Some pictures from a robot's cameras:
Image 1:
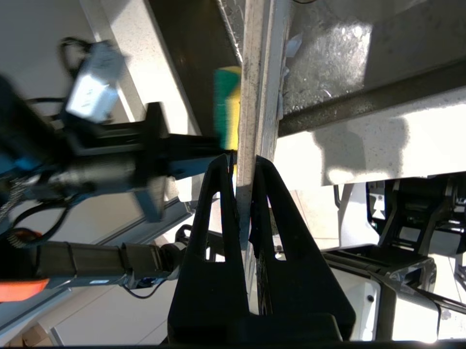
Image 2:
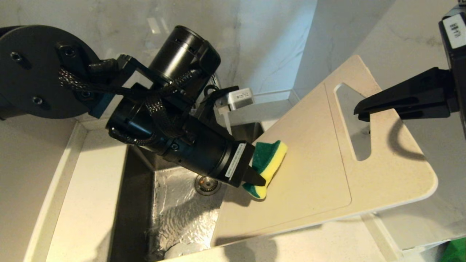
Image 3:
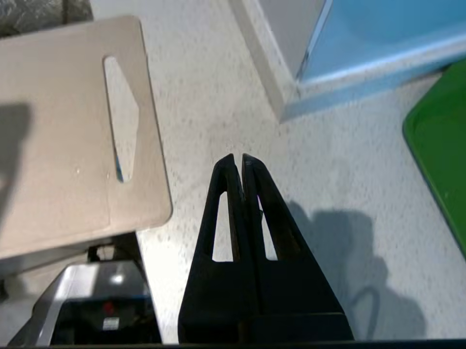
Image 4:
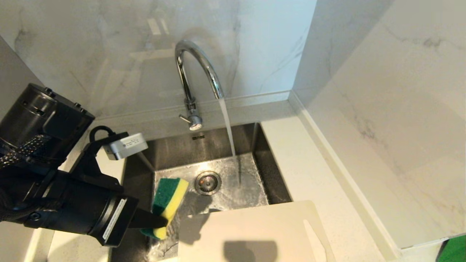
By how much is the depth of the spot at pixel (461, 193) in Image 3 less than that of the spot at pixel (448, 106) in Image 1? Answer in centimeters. 7.4 centimeters
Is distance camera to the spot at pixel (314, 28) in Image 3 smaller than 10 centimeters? no
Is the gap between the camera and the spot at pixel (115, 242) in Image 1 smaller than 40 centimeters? no
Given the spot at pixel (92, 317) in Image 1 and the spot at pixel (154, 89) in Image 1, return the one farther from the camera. the spot at pixel (92, 317) in Image 1
